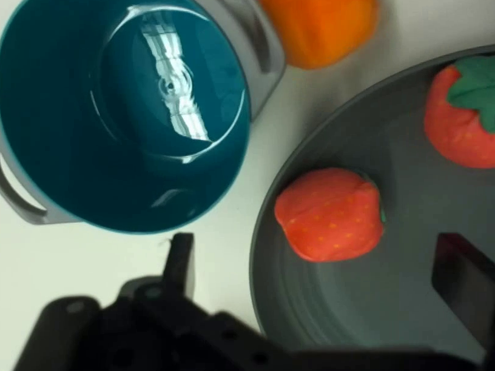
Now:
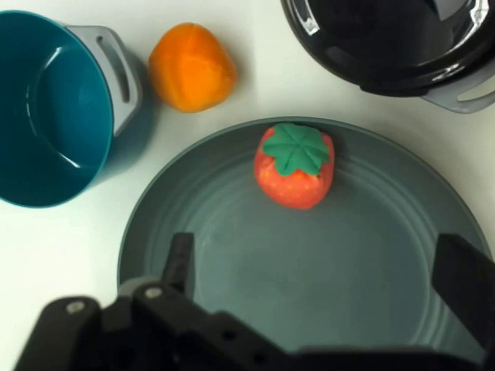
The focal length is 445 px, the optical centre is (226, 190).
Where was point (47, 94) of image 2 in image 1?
[114, 78]
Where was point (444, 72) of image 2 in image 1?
out of view
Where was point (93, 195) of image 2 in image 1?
hidden
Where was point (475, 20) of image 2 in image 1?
out of view
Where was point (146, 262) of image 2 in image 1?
[277, 264]
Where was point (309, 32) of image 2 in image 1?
out of view
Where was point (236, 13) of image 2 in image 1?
out of view
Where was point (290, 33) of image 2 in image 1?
out of view
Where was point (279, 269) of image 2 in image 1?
hidden
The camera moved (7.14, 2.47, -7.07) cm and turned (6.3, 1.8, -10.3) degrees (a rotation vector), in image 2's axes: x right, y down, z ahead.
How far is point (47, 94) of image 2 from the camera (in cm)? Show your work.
Match in image 1: (114, 78)
Lens distortion: small
Without the rotation = (114, 78) rotated by (-6.3, -1.8, 10.3) degrees = (119, 109)
Shift in x = 119 - 47 = 72 px
Pixels from centre = 119 - 226 = -107 px
Depth = (focal length * move right - pixels from centre * move ahead) / shift = (445 * 7.14 - (-107) * (-7.07)) / 72 = (3177.3 - 756.49) / 72 = 2420.81 / 72 = 33.6 cm
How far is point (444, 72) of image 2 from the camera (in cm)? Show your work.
Match in image 1: out of view, so can't triangulate
Depth by eye: about 20.6 cm
